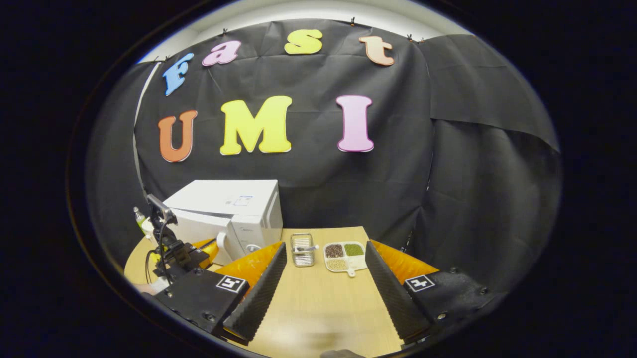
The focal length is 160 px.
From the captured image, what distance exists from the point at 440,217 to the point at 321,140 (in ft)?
2.318

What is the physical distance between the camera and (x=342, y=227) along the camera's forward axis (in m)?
0.782

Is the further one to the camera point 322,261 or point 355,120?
point 355,120

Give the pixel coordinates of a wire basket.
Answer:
(302, 248)

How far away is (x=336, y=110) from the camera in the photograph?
2.027 feet

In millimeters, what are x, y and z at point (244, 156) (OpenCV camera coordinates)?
(-348, -140, 661)

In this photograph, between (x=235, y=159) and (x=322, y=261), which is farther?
(x=235, y=159)

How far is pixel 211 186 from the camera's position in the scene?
1.779 ft

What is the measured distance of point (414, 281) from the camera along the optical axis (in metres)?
0.061

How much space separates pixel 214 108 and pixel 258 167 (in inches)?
16.78

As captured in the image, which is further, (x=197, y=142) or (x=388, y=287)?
(x=197, y=142)

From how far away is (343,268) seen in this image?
0.454 metres

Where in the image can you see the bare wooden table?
(324,308)

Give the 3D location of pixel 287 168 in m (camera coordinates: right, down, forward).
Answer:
(-0.144, -0.075, 0.687)

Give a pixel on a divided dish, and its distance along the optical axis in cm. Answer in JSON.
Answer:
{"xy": [344, 254], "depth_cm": 51.6}

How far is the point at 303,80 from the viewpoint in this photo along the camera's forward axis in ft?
1.870

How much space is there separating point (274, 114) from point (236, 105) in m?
0.205

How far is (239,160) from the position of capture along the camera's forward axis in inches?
26.16

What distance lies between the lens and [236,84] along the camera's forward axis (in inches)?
21.20

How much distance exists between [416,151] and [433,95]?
1.224ft
